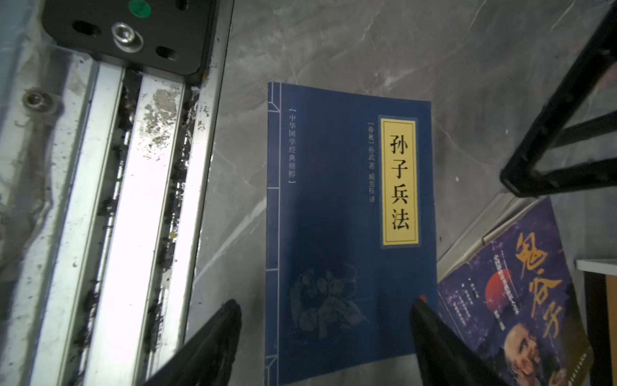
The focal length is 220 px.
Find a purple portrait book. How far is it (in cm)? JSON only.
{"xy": [521, 301], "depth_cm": 21.0}
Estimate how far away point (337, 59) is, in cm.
18.0
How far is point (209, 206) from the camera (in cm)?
13.8
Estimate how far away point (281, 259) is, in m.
0.142
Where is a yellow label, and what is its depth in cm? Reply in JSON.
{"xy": [400, 182], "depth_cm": 17.1}
